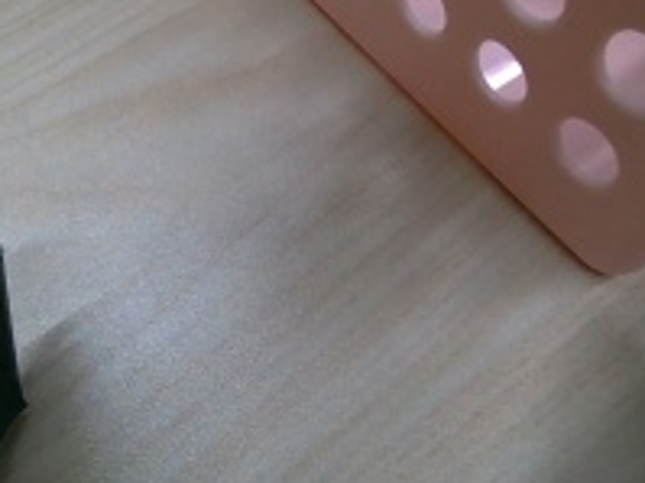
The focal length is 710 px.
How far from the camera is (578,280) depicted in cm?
11.0

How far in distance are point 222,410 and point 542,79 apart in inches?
2.44

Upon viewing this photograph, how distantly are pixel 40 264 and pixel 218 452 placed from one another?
4.0 cm

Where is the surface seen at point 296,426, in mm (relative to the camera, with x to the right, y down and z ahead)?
(-4, 26, 98)

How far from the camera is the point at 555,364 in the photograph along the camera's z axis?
10.4 cm

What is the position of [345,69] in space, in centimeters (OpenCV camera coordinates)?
(0.4, -3.1, 12.5)

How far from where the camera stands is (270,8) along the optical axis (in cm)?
13.1

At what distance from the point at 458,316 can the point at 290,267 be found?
0.026 meters

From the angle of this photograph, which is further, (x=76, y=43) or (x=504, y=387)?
(x=76, y=43)

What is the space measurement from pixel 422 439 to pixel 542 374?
0.066 ft

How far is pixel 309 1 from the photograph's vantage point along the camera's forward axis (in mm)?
132

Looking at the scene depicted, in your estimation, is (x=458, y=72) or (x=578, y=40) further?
(x=458, y=72)

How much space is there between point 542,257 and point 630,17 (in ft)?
0.145

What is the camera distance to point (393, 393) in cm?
10.1

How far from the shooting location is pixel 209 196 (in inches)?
4.47

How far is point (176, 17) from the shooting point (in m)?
0.130

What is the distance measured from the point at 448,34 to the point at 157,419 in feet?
0.226

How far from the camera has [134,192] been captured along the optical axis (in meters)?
0.113

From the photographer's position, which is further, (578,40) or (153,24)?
(153,24)

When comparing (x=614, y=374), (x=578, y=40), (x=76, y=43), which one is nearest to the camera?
(x=578, y=40)

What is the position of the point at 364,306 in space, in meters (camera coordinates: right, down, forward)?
(0.006, 0.010, 0.107)

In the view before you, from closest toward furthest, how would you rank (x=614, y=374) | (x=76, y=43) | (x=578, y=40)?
1. (x=578, y=40)
2. (x=614, y=374)
3. (x=76, y=43)

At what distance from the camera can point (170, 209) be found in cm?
11.2
